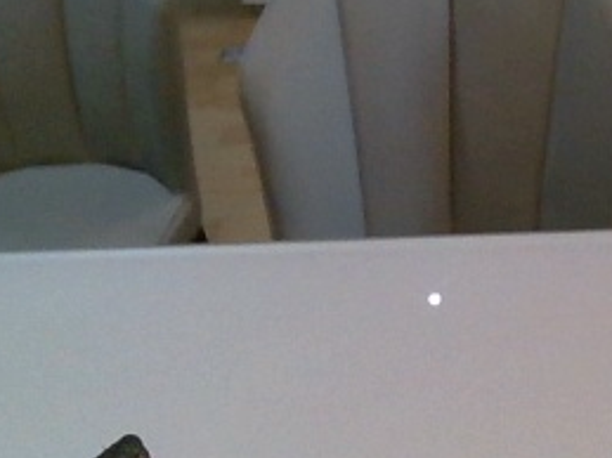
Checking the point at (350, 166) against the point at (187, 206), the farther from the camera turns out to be the point at (187, 206).
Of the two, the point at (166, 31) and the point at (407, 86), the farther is the point at (166, 31).
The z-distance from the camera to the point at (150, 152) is 4.9 ft.
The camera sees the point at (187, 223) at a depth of 4.8 ft.
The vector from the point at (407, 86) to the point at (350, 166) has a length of 0.4 ft.
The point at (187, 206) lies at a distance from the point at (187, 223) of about 0.1 ft.
